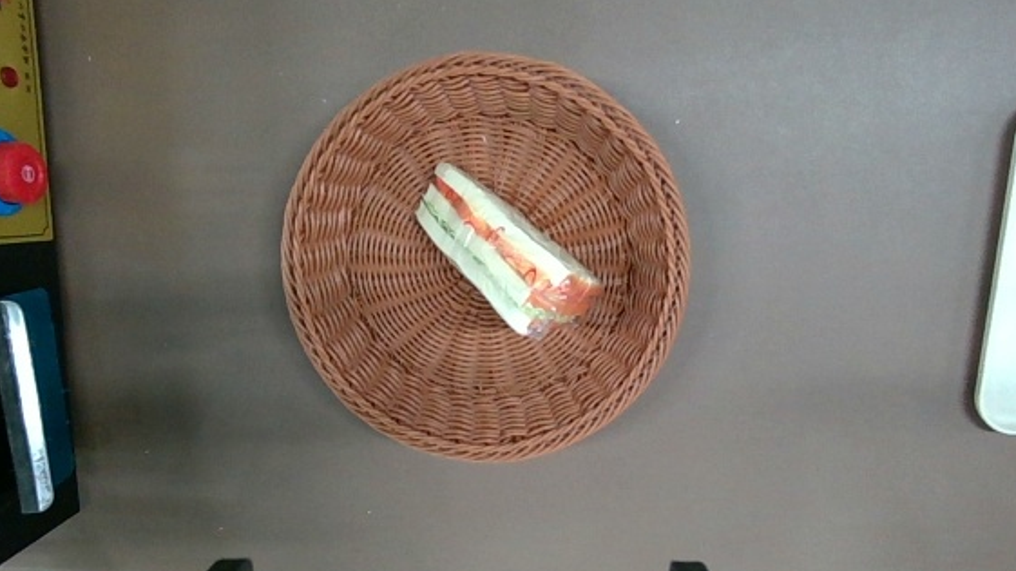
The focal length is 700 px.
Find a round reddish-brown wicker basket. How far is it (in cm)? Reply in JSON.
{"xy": [402, 338], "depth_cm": 56.1}
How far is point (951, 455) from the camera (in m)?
0.586
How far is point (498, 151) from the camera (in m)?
0.522
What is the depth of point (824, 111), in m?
0.522
